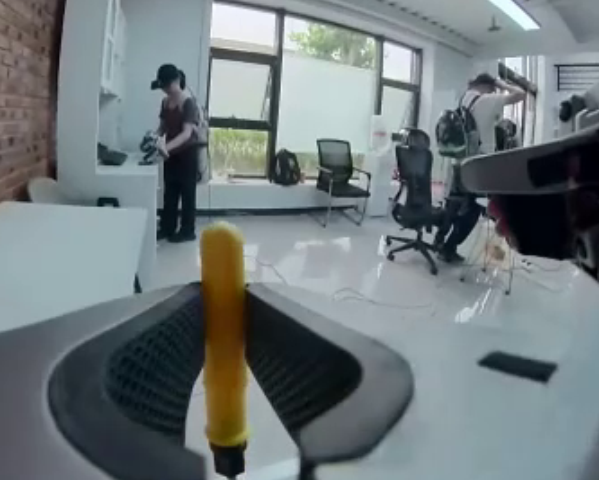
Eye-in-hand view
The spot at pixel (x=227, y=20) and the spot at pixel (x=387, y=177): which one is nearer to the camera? spot at pixel (x=227, y=20)
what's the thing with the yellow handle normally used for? turning screws
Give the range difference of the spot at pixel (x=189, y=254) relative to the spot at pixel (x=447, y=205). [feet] -1.4
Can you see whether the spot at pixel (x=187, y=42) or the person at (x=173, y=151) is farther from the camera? spot at pixel (x=187, y=42)
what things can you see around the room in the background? there are people, office chairs, backpacks, a white counter, big windows and some cables on the floor.
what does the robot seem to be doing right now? it seems to be gripping something upright between its fingers over a white surface.
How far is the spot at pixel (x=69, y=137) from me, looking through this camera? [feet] 3.7
